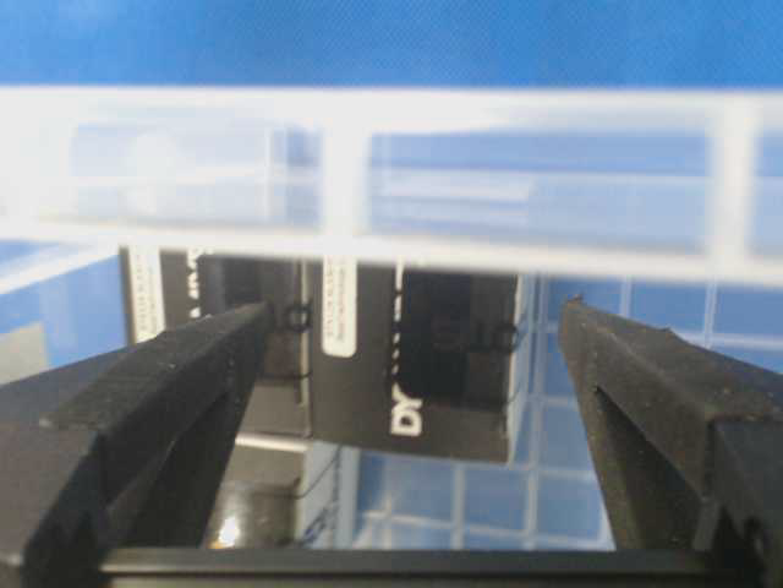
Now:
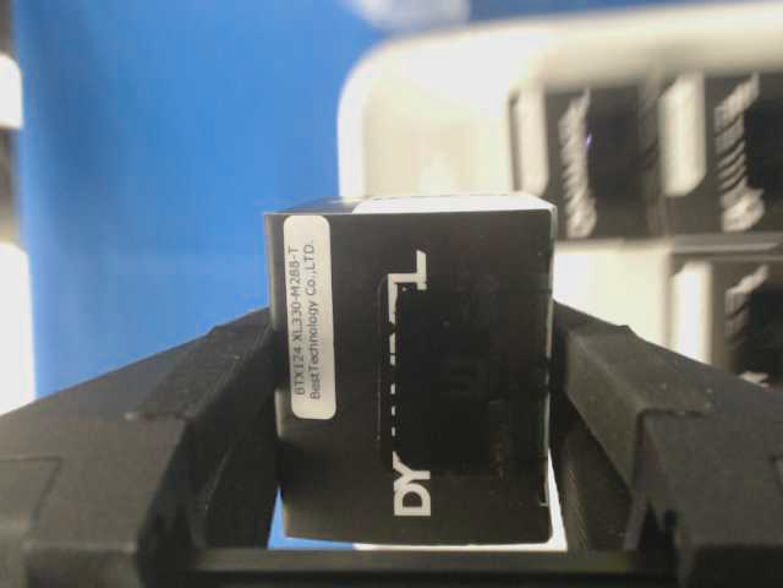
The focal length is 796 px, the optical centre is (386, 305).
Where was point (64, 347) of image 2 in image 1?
out of view
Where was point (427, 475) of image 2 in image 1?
moved
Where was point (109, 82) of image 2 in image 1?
out of view
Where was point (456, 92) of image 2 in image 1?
out of view
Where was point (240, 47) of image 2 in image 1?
out of view
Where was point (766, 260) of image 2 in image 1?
out of view
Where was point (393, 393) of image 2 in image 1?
moved
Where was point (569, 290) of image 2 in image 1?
out of view
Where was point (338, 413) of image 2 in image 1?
moved
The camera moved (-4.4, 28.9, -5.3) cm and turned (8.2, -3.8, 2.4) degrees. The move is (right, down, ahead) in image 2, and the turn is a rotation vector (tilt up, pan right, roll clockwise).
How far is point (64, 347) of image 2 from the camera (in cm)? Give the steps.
In image 1: out of view, so can't triangulate
Depth by eye: about 32.0 cm
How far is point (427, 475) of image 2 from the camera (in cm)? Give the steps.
In image 1: it moved, so can't triangulate
Depth by eye: about 13.0 cm
